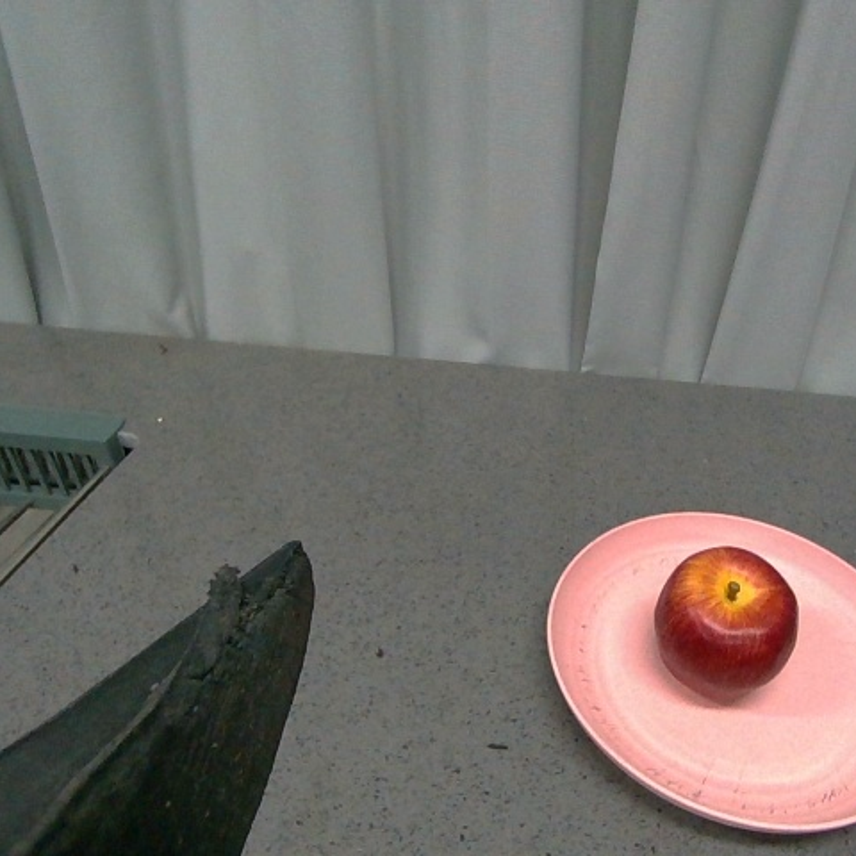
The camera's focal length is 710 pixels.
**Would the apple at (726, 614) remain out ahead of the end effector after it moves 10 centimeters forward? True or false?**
True.

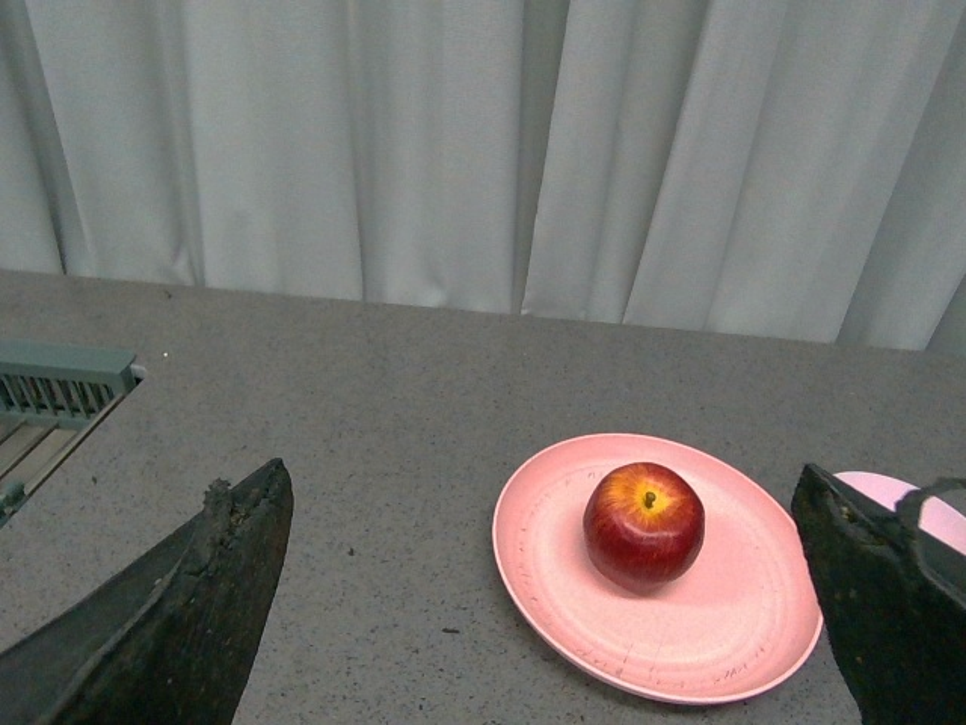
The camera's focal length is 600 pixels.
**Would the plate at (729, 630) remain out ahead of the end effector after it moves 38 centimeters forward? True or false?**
False.

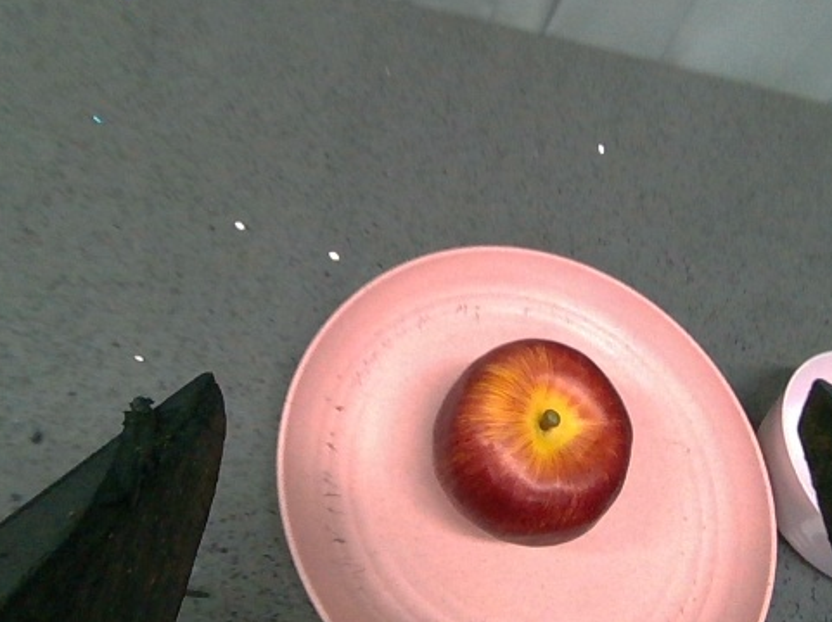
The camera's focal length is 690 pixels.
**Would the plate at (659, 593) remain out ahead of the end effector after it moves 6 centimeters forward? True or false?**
True.

